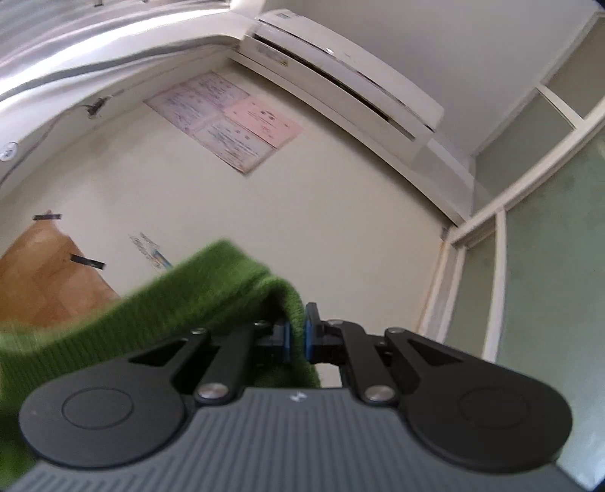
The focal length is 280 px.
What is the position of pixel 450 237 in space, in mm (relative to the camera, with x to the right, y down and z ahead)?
(666, -39, 1070)

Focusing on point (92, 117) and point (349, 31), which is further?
point (349, 31)

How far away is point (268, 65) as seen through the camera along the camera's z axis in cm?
109.9

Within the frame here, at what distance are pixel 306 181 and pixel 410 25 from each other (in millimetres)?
1200

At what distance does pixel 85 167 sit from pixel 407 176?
1228 millimetres

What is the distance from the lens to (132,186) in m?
0.747

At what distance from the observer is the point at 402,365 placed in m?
0.071

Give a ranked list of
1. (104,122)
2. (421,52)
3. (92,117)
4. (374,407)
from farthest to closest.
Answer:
(421,52), (104,122), (92,117), (374,407)

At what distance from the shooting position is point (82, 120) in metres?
0.699

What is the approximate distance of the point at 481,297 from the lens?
2.330 ft

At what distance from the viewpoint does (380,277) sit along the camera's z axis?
35.91 inches

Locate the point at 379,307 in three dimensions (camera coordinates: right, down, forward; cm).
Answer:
(27.4, 19.3, 85.9)

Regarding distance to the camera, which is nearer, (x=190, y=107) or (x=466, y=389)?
(x=466, y=389)

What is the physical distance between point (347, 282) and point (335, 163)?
494mm

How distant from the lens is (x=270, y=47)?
102.3 centimetres

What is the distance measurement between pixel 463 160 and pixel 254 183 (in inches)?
48.74

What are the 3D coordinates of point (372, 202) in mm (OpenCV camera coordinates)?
(304, -172, 1056)

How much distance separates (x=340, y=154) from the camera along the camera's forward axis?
3.668 ft

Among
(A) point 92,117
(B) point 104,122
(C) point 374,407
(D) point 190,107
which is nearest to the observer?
(C) point 374,407

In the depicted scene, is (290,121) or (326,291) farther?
(290,121)

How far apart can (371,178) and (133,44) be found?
120.7cm

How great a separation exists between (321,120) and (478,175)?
0.894 metres

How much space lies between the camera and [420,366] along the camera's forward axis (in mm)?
64
